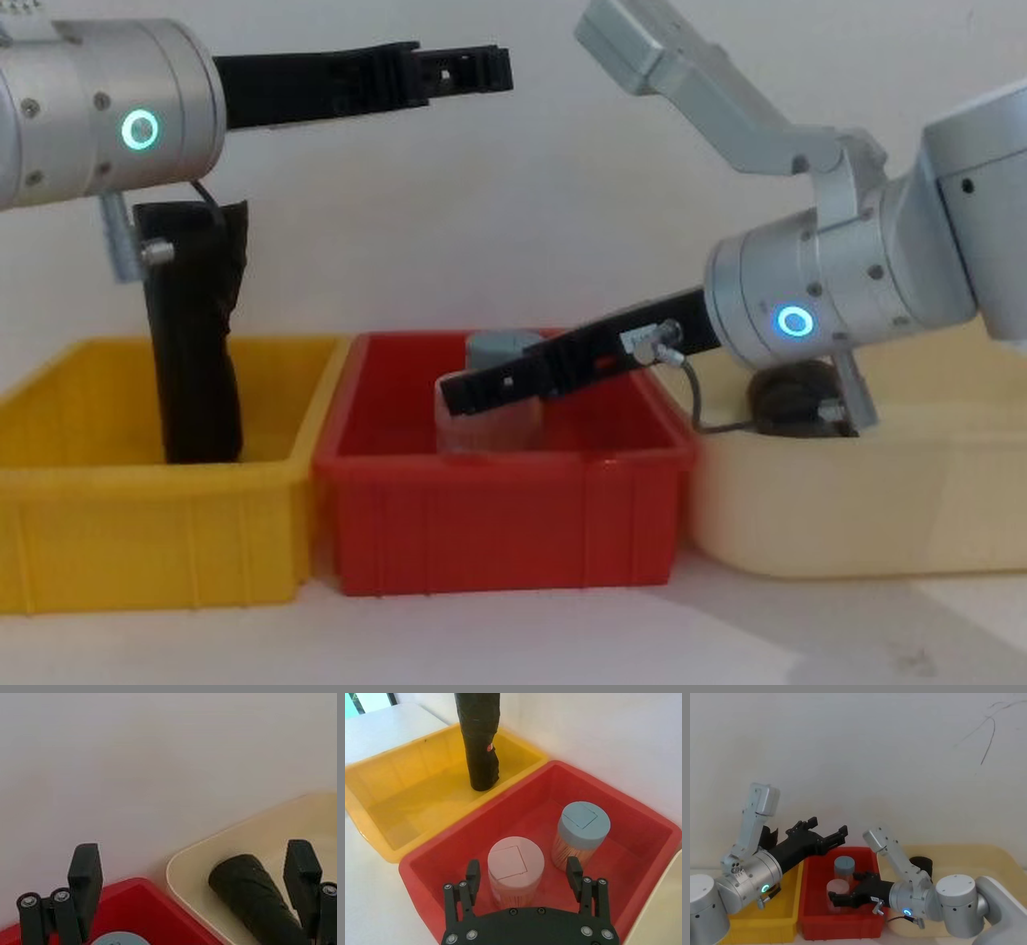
Prompt: Next, the distance between point x=247, y=869 and point x=117, y=793. In m, please.
Response: Just about 0.195 metres.

Prompt: Next, the distance between point x=127, y=757 and point x=199, y=939. In m, please.
Response: Just about 0.161 metres.

Prompt: Next, the distance between point x=89, y=826 and point x=188, y=710. In m, please.
Response: Just about 0.131 metres.

Prompt: Let me know the depth of point x=89, y=826. In m, please.
Response: Close to 0.365 metres.

Prompt: Report the depth value at point x=199, y=939. In m, please.
Response: That's 0.360 metres.

Prompt: closest to cam between point x=247, y=869 and point x=117, y=793?
Response: The nearer one is point x=117, y=793.

Prompt: Distance of point x=147, y=811 from the lens, in m?
Response: Looks like 0.403 metres.

